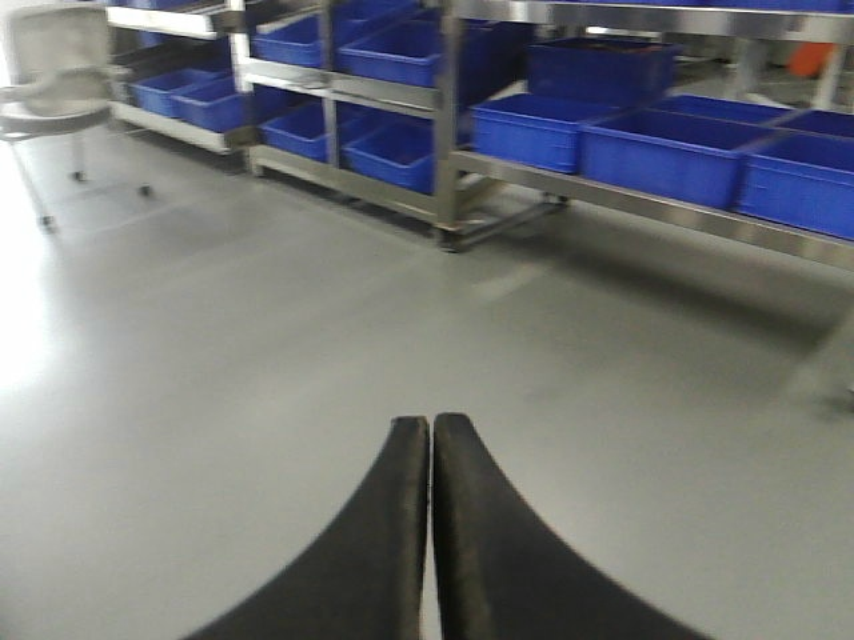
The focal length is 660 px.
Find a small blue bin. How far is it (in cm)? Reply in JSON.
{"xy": [677, 156], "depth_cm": 181.2}
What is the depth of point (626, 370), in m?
1.787
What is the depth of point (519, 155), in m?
2.215
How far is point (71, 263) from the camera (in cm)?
241.1
